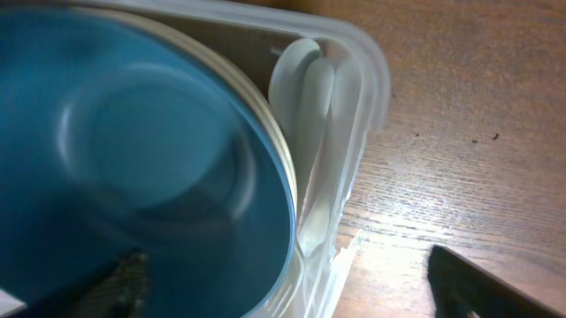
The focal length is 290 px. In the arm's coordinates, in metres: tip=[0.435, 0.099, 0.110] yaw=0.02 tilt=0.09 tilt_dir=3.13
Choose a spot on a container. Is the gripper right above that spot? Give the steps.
Container: pixel (248, 31)
Spot straight below the gripper: (287, 205)
Offset right in the image ~ -0.031 m
Offset up in the image ~ 0.070 m
Image right, in the arm's axes = (cos(yaw), sin(yaw)) = (cos(0.02), sin(0.02)) = (1.000, 0.020)
Image up, in the arm's axes = (-sin(yaw), cos(yaw)) = (-0.020, 1.000)
Move = offset right * image right + offset up * image up = -0.031 * (1.000, 0.020) + 0.070 * (-0.020, 1.000) = (-0.032, 0.069) m
Goal = tip + move = (0.435, 0.099) + (-0.032, 0.069) = (0.403, 0.168) m
Distance to move = sqrt((-0.032)**2 + 0.069**2) = 0.076 m
Lined up (within 0.02 m)? 0.076 >= 0.02, so no
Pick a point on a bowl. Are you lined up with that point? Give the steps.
Bowl: pixel (146, 166)
Spot straight below the gripper: (287, 205)
Offset right in the image ~ -0.097 m
Offset up in the image ~ -0.012 m (measured parallel to the ground, though from here the point appears above the landing spot)
Image right, in the arm's axes = (cos(yaw), sin(yaw)) = (cos(0.02), sin(0.02)) = (1.000, 0.020)
Image up, in the arm's axes = (-sin(yaw), cos(yaw)) = (-0.020, 1.000)
Move = offset right * image right + offset up * image up = -0.097 * (1.000, 0.020) + (-0.012) * (-0.020, 1.000) = (-0.097, -0.014) m
Goal = tip + move = (0.435, 0.099) + (-0.097, -0.014) = (0.338, 0.085) m
Distance to move = sqrt((-0.097)**2 + (-0.014)**2) = 0.098 m
Lined up (within 0.02 m)? 0.098 >= 0.02, so no
